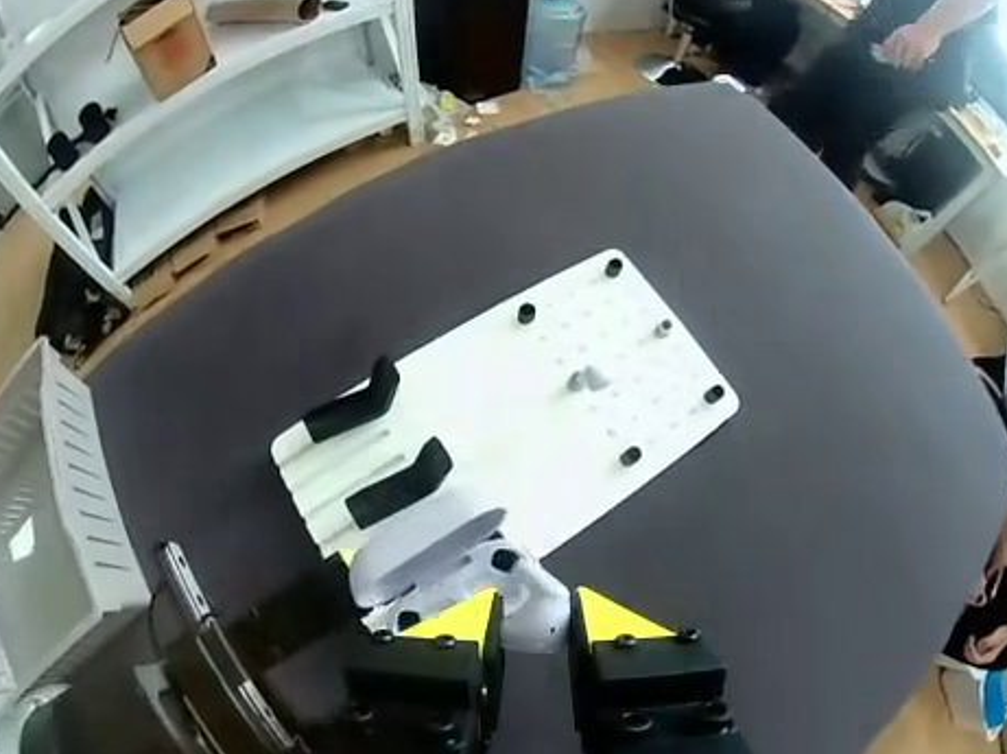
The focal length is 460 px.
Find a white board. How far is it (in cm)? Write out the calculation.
Pixel: (538, 444)
Edge pixels: (445, 335), (569, 539)
Apparent size = sqrt((569 - 445)^2 + (539 - 335)^2) = 239 px
Real size: about 15.9 cm
Depth = focal length * real size / apparent size = 460 * 15.9 / 239 = 30.6 cm
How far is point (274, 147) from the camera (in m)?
1.067
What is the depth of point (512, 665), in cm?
25.9
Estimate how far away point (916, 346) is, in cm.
38.2
